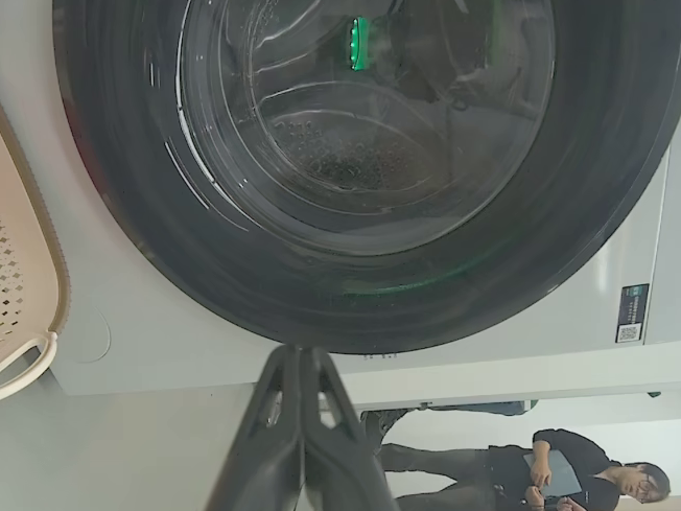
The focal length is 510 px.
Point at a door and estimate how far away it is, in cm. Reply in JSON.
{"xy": [374, 302], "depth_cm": 47.0}
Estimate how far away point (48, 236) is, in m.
0.453
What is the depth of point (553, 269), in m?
0.421
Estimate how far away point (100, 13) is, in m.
0.363
